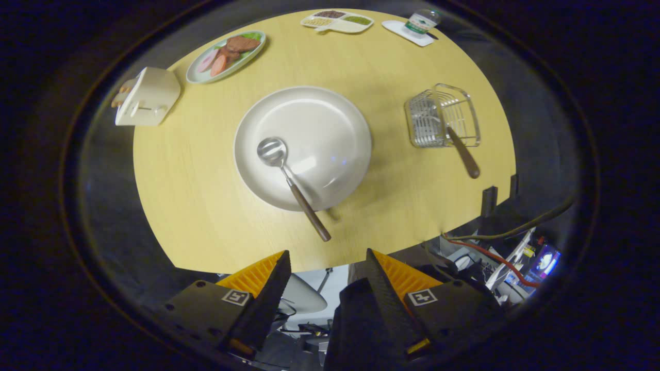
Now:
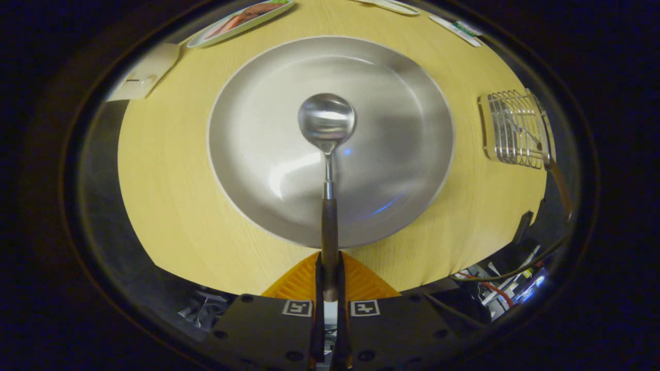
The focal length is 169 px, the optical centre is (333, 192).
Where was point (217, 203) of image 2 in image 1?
[238, 197]
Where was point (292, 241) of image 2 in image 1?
[284, 209]
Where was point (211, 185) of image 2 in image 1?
[233, 185]
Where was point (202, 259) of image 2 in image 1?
[224, 242]
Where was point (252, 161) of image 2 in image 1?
[259, 168]
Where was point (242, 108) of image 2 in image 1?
[249, 139]
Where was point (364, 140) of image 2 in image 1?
[317, 151]
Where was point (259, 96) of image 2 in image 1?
[257, 131]
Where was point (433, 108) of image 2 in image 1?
[356, 125]
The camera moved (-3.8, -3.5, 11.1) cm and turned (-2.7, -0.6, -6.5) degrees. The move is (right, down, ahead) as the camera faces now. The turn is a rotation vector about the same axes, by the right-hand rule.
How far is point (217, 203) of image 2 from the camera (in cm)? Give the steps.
Same point in image 1: (238, 197)
Lens distortion: too large to triangulate
Depth: about 15.0 cm
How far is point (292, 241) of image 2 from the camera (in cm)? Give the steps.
Same point in image 1: (284, 209)
Lens distortion: too large to triangulate
Depth: about 12.3 cm
